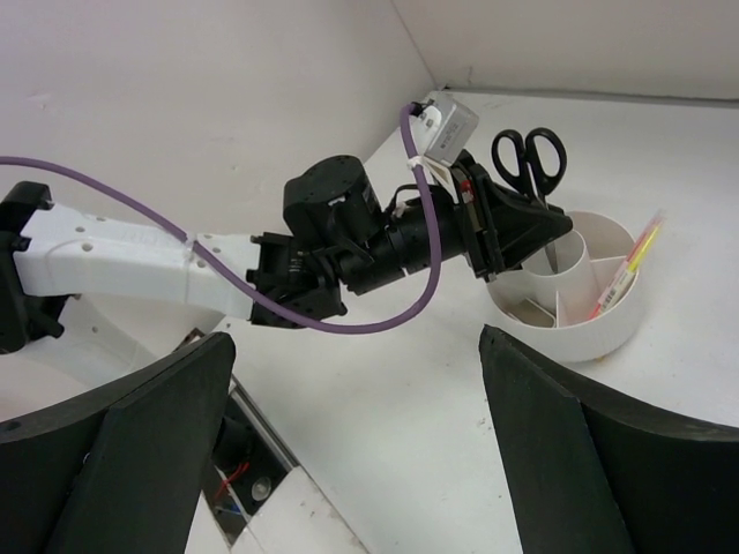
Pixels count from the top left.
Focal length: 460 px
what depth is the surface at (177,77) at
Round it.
Roughly 74 centimeters
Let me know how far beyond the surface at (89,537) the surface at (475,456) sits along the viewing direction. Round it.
Roughly 41 centimeters
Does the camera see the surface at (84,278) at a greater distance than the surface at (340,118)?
No
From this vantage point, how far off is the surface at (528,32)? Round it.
Roughly 73 centimeters
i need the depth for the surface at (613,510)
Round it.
Roughly 7 centimeters
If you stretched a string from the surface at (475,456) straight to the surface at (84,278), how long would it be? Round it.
Roughly 41 centimeters
